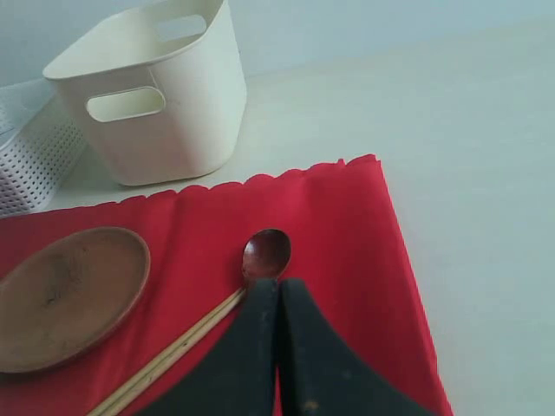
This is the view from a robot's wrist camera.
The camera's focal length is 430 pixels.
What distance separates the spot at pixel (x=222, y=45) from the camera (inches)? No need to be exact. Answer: 19 in
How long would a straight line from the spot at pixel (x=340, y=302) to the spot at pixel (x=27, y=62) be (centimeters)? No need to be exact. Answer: 66 cm
